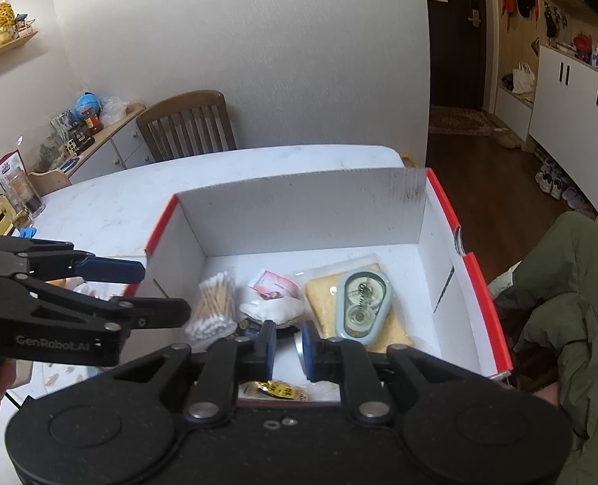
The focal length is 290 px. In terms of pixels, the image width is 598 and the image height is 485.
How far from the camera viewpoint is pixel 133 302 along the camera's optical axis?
0.126 m

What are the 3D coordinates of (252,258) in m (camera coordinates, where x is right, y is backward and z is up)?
(-0.056, -0.352, -0.020)

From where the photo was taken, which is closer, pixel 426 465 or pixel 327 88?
pixel 426 465

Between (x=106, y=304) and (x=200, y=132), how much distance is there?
123.7 centimetres

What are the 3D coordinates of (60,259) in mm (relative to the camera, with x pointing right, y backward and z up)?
(-155, -141, -8)

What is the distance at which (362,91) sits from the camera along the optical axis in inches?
41.39

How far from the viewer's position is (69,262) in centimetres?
14.8

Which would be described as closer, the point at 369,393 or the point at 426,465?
the point at 426,465

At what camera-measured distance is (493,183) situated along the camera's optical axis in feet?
5.109

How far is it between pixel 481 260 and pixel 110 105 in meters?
1.873

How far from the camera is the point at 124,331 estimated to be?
0.103 m

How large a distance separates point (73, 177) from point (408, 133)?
1340 millimetres

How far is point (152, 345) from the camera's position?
22.6 centimetres

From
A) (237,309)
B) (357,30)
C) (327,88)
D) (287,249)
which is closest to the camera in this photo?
(237,309)

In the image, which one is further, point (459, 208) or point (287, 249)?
point (459, 208)

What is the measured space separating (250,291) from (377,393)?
26.8 centimetres

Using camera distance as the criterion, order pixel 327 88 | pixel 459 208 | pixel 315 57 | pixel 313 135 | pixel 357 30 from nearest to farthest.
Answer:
pixel 357 30 < pixel 315 57 < pixel 327 88 < pixel 313 135 < pixel 459 208

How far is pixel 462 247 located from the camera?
19.7 cm

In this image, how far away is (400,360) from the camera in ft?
0.261

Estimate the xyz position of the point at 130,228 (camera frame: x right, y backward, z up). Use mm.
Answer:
(-302, -457, 28)

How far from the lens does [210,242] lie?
34.5 cm

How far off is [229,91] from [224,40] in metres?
0.236

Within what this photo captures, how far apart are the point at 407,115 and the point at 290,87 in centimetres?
50.5
